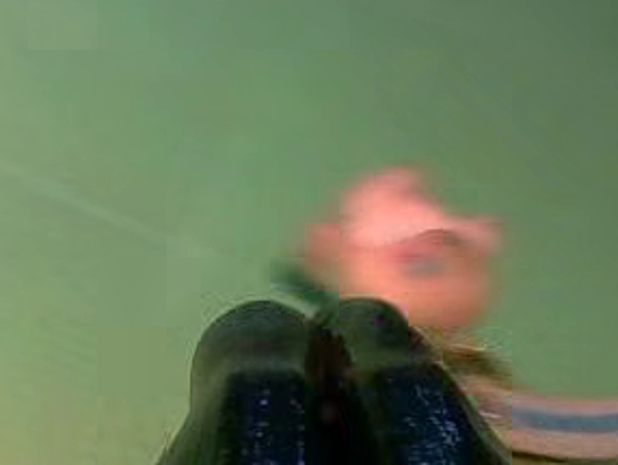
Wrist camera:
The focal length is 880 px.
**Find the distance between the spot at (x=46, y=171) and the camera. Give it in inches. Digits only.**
6.5

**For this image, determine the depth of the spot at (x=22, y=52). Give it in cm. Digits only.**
17.8

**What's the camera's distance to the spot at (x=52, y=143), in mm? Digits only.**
170

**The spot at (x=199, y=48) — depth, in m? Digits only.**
0.201

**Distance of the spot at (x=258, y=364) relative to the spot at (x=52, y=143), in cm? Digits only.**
10.9

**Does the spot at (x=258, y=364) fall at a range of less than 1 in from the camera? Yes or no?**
no

